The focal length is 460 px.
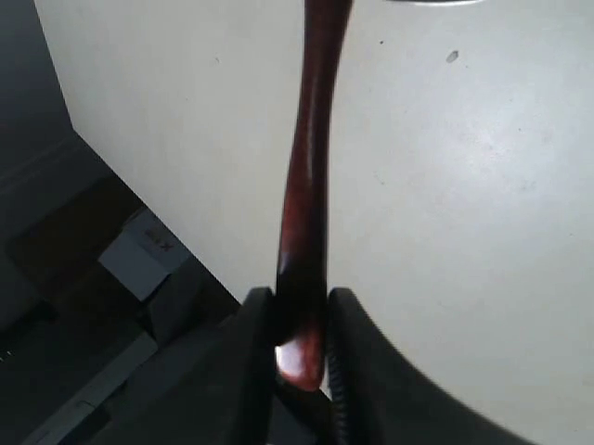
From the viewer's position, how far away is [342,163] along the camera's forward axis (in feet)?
0.902

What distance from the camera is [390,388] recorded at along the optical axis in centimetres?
7.3

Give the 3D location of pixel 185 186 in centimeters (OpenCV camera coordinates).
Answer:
(-11.7, -1.6, 48.6)

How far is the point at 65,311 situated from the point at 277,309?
145.4 cm

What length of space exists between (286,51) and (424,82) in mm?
85

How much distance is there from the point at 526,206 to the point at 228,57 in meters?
0.194

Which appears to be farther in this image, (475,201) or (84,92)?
(84,92)

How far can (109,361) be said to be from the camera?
1.913 meters

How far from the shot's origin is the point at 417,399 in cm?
7.0

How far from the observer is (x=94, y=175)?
4.804 ft

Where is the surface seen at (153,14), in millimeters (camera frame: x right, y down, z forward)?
(-100, -132, 325)

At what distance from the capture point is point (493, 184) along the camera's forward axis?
0.207m

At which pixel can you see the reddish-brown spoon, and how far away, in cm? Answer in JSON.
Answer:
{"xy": [309, 176], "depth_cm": 11.0}

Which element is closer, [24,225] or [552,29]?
[552,29]

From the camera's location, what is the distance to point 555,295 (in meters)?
0.221

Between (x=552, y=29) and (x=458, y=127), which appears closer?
(x=552, y=29)

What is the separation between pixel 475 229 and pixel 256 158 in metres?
0.172

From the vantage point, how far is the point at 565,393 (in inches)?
10.14
